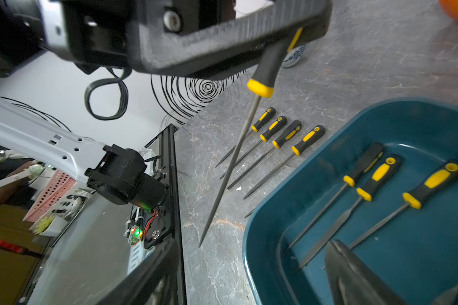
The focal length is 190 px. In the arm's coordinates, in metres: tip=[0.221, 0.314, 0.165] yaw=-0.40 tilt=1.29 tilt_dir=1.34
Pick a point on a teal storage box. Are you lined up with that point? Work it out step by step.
Teal storage box: at (407, 122)
Spot straight below the gripper: (327, 294)
Offset right in the picture ≈ 0.137 m
Offset up in the picture ≈ 0.135 m
Picture right, in the arm's axes = (cos(yaw), sin(yaw)) = (cos(-0.40), sin(-0.40)) = (0.921, -0.389)
Picture up, in the arm's axes = (-sin(yaw), cos(yaw)) = (0.389, 0.921)
Move = offset right * picture right + offset up * picture up = 0.137 * (0.921, -0.389) + 0.135 * (0.389, 0.921) = (0.179, 0.071) m
Goal = tip + move = (0.221, 0.314) + (0.179, 0.071) = (0.400, 0.385) m
Distance to move = sqrt(0.179^2 + 0.071^2) = 0.193 m
Lined up (within 0.02 m)? 0.193 >= 0.02, so no
